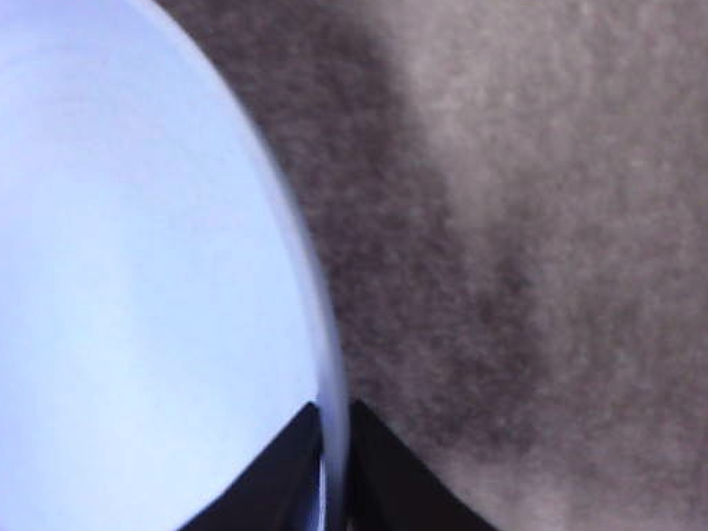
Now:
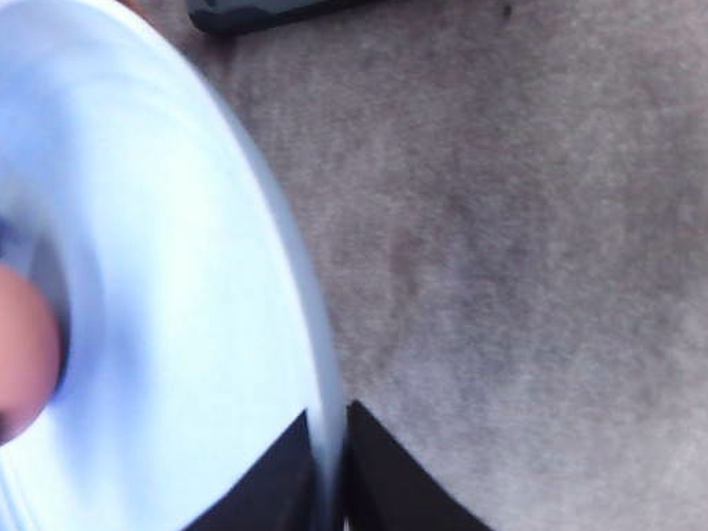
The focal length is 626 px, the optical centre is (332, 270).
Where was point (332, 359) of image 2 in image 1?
moved
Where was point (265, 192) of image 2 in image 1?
moved
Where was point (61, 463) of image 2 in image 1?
out of view
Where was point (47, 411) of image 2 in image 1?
out of view
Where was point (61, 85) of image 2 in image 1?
out of view
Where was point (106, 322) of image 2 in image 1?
out of view
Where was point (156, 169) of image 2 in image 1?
out of view
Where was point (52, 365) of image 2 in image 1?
out of view
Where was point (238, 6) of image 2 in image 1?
out of view
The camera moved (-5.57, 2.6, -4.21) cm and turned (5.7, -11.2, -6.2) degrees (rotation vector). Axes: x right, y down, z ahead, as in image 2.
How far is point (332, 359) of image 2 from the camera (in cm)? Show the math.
Match in image 1: it moved, so can't triangulate
Depth by eye ≈ 10.0 cm
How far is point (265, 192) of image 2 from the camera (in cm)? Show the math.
Match in image 1: it moved, so can't triangulate
Depth by eye ≈ 9.7 cm
